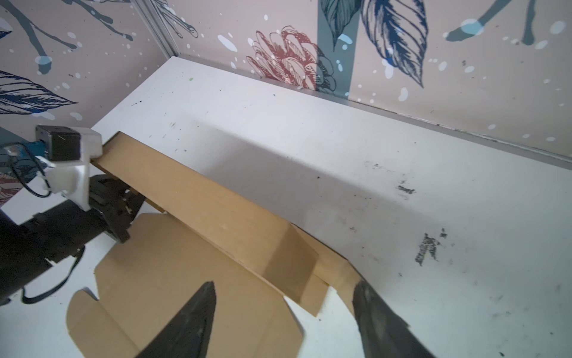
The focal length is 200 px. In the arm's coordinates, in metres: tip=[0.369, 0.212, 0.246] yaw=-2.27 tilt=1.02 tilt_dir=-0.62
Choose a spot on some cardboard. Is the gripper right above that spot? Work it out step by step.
Cardboard: at (217, 239)
Spot straight below the gripper: (303, 301)
Offset right in the image ≈ -0.071 m
Offset up in the image ≈ 0.046 m
Image right, in the arm's axes = (cos(yaw), sin(yaw)) = (cos(-2.27), sin(-2.27)) = (-0.644, -0.765)
Image up, in the arm's axes = (-sin(yaw), cos(yaw)) = (0.765, -0.644)
Move = offset right × image right + offset up × image up = -0.071 × (-0.644, -0.765) + 0.046 × (0.765, -0.644) = (0.081, 0.025) m
New position = tip + move = (0.369, 0.212) + (0.081, 0.025) = (0.450, 0.237) m
Length of the move = √(0.081² + 0.025²) = 0.085 m
Lined up (within 0.02 m)? 0.085 ≥ 0.02, so no
